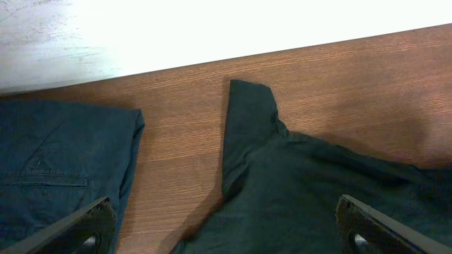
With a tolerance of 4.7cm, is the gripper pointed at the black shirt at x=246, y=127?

no

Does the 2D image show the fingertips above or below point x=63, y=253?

above

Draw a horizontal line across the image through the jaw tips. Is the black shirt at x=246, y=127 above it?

yes

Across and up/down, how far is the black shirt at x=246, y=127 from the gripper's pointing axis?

right by 3.1cm, down by 8.5cm

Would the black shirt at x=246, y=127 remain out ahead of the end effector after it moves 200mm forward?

yes

